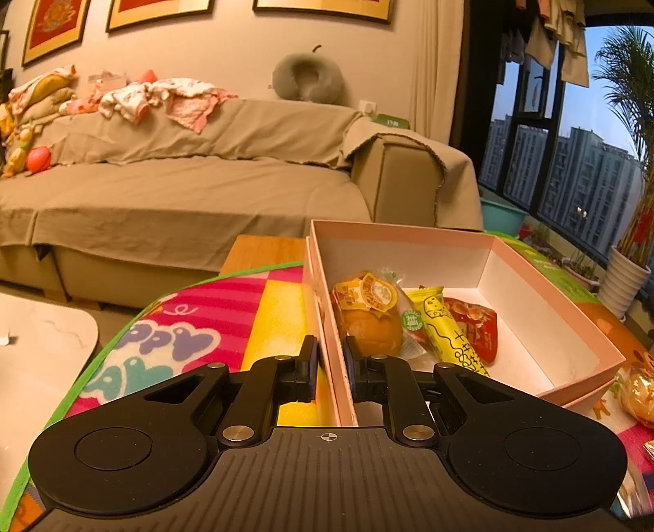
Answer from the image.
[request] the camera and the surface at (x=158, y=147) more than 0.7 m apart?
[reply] Yes.
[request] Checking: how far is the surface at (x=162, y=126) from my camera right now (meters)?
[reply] 1.137
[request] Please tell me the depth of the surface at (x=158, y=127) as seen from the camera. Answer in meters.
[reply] 1.136
